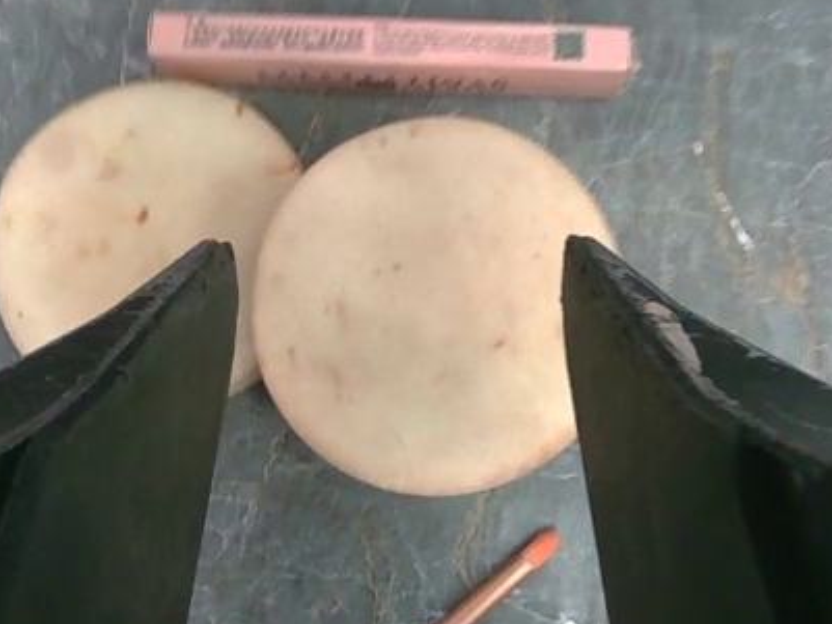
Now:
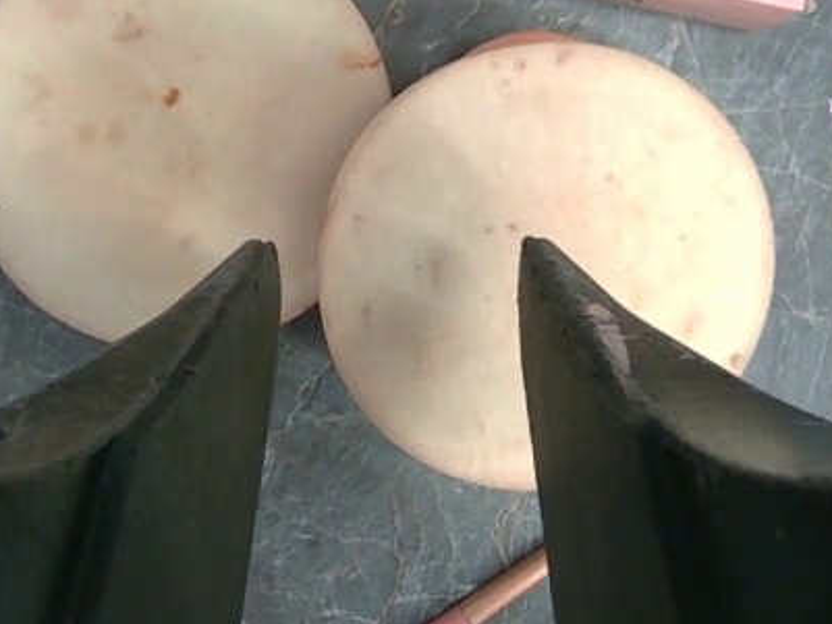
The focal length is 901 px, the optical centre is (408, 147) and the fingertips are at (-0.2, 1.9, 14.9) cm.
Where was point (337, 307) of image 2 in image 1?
[268, 352]
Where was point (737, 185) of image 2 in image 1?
[572, 207]
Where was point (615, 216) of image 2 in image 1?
[477, 248]
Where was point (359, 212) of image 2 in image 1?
[276, 273]
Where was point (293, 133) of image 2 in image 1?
[235, 231]
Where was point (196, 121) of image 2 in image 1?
[162, 231]
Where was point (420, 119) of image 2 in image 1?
[312, 194]
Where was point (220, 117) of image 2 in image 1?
[180, 225]
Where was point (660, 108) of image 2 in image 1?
[497, 158]
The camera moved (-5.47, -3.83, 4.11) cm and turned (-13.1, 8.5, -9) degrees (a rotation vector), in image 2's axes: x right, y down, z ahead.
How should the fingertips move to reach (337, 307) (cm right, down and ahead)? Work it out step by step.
Same point in image 1: (268, 352)
Lens distortion: small
Corrected for the turn = (268, 352) rotated by (13.1, -8.5, 9) degrees = (117, 111)
Shift in x = 117 − 337 = -220 px
Pixels from centre = 117 − 408 = -291 px
Depth = (focal length × move right − pixels from centre × move ahead) / shift = (901 × (-5.47) − (-291) × 4.11) / (-220) = (-4928.47 − (-1196.01)) / (-220) = -3732.46 / (-220) = 17.0 cm
Right of the camera = (x − centre x) × depth / focal length = (337 − 408) × 17.0 / 901 = -1.3 cm
Down from the camera = (y − centre y) × depth / focal length = (307 − 147) × 17.0 / 901 = 3.0 cm
Offset = (right, down, depth) − fingertips = (-1.3, 3.0, 17.0) − (-0.2, 1.9, 14.9) = (-1.1, 1.1, 2.1) cm
Between the fingers? no
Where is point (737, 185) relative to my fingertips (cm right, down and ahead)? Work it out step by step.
Same point in image 1: (572, 207)
Lens distortion: small
Corrected for the turn = (572, 207) rotated by (13.1, -8.5, 9) degrees = (442, 15)
Shift in x = 442 − 737 = -295 px
Pixels from centre = 442 − 408 = 34 px
Depth = (focal length × move right − pixels from centre × move ahead) / shift = (901 × (-5.47) − 34 × 4.11) / (-295) = (-4928.47 − 139.74) / (-295) = -5068.21 / (-295) = 17.2 cm
Right of the camera = (x − centre x) × depth / focal length = (737 − 408) × 17.2 / 901 = 6.3 cm
Down from the camera = (y − centre y) × depth / focal length = (185 − 147) × 17.2 / 901 = 0.7 cm
Offset = (right, down, depth) − fingertips = (6.3, 0.7, 17.2) − (-0.2, 1.9, 14.9) = (6.5, -1.2, 2.3) cm
Between the fingers? no
